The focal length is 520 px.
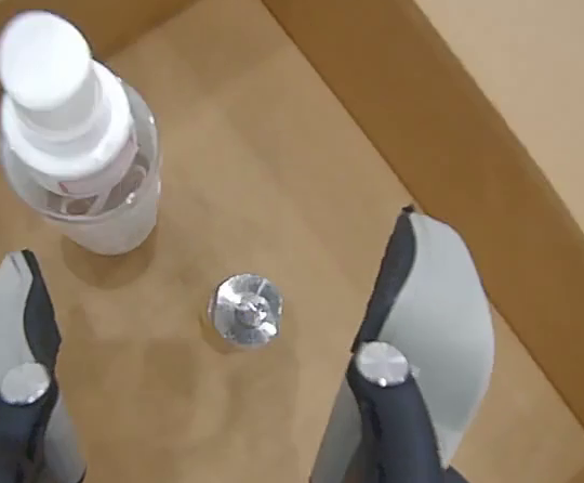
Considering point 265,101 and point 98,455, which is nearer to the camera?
point 98,455

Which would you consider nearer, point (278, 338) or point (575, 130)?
point (575, 130)

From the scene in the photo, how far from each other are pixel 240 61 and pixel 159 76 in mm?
37

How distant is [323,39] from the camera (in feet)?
0.727

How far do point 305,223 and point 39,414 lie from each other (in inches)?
6.35

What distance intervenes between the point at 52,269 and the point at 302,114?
127 mm

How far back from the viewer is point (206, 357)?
212 mm

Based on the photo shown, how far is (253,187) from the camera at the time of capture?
0.736 ft

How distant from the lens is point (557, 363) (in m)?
0.236

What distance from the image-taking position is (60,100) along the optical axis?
0.080m

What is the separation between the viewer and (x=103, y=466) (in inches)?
7.73

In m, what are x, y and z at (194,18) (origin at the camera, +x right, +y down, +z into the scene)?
(-0.045, -0.100, 0.226)

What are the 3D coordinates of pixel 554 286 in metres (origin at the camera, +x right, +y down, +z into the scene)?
(0.100, 0.017, 0.210)

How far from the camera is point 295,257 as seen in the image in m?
0.226

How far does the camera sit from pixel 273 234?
224 millimetres

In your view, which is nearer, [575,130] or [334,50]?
[575,130]

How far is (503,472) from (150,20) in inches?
9.91

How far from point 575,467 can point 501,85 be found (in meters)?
0.177

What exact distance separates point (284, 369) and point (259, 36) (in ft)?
0.485

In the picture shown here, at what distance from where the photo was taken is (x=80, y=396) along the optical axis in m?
0.197

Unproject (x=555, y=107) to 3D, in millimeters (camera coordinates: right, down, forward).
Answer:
(92, -48, 192)
